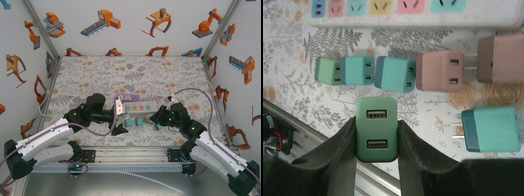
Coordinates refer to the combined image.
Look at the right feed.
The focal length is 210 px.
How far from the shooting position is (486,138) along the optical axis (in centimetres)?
19.4

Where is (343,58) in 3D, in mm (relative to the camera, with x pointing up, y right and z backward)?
(57, -72, -295)

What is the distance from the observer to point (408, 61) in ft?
0.791

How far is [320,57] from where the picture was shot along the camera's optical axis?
32.9 cm

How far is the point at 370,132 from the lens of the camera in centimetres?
12.4

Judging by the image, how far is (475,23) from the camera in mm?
190

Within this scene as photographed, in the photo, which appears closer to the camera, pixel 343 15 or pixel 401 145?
pixel 401 145

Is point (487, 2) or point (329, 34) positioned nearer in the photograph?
point (487, 2)

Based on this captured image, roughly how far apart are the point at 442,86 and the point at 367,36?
0.154 metres

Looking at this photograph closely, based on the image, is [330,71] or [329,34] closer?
[330,71]

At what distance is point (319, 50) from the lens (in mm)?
369

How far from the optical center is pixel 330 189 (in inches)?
2.28

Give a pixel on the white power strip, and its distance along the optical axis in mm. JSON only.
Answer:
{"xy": [422, 2], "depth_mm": 216}

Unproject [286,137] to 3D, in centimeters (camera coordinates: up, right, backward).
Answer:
(-8.9, -23.8, -44.9)

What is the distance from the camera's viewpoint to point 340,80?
0.305 m

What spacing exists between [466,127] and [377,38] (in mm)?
168

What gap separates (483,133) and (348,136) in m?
0.138

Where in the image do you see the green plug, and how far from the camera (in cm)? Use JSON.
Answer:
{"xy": [375, 142], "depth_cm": 12.4}
